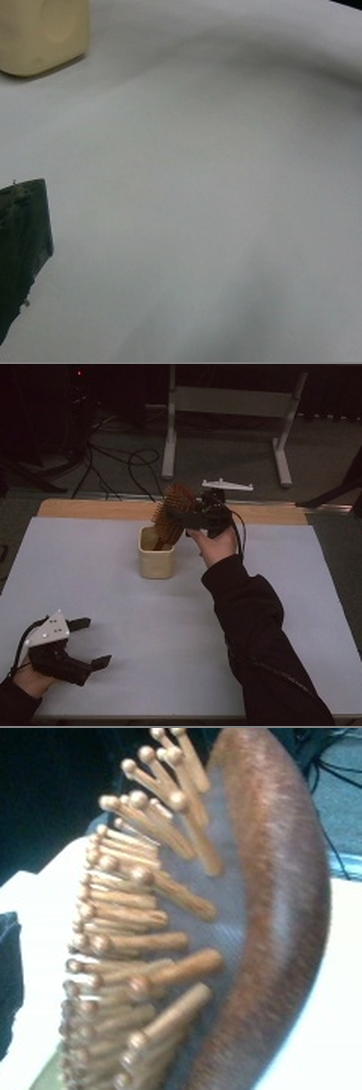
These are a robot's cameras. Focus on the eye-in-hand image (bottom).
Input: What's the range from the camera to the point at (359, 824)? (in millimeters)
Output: It's 1300mm away.
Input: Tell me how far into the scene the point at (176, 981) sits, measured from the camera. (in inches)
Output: It's about 2.9in away.
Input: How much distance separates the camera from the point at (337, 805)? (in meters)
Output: The point at (337, 805) sits about 1.391m away.
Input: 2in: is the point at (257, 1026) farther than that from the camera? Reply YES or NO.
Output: YES
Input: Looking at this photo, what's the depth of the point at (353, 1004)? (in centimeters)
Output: Its depth is about 26.9cm.
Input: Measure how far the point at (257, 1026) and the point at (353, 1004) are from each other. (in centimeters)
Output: Just about 22.3cm.
